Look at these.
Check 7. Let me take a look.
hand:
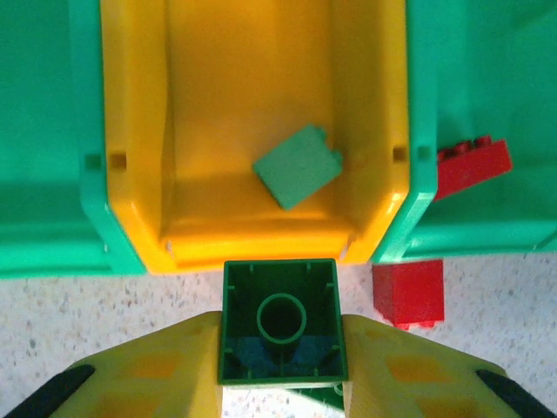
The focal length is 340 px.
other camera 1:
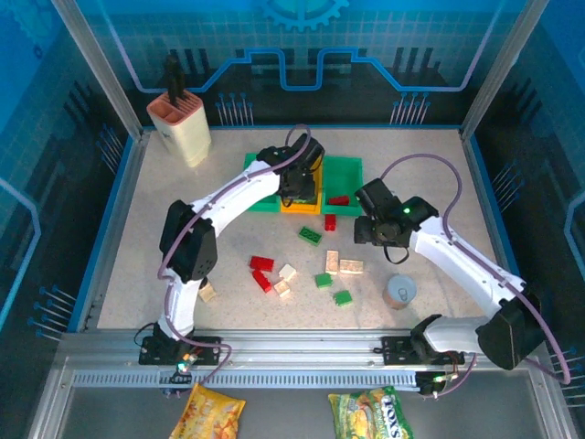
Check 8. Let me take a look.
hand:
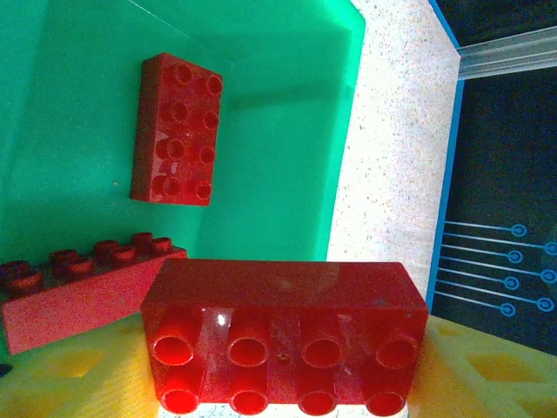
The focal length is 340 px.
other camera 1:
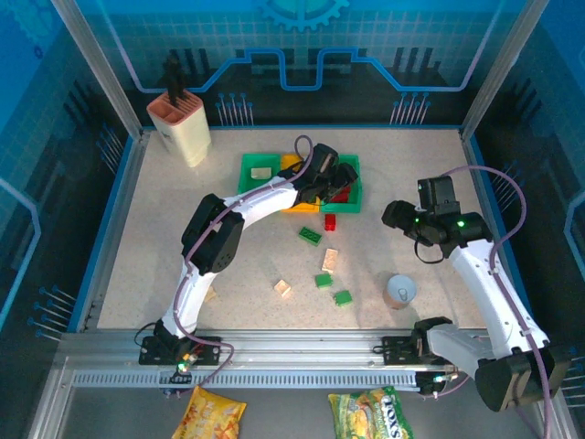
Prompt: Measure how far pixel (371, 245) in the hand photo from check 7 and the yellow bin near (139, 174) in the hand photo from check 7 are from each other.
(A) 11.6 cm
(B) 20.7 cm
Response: (A)

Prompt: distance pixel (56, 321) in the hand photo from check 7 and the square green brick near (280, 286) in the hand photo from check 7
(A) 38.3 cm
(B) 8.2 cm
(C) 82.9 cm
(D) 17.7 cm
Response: (D)

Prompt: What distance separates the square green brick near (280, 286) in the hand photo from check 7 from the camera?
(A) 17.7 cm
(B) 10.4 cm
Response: (B)

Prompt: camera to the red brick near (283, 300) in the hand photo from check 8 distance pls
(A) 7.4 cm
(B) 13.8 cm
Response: (A)

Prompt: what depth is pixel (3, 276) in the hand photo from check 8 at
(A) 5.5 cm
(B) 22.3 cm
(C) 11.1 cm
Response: (C)

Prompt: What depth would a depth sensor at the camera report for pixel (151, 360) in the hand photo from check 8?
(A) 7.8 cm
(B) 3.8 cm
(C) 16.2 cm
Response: (A)

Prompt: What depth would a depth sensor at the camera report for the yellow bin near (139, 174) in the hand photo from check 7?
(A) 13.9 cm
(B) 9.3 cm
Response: (A)

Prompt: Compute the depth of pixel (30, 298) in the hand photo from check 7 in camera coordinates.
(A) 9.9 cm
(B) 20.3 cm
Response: (B)

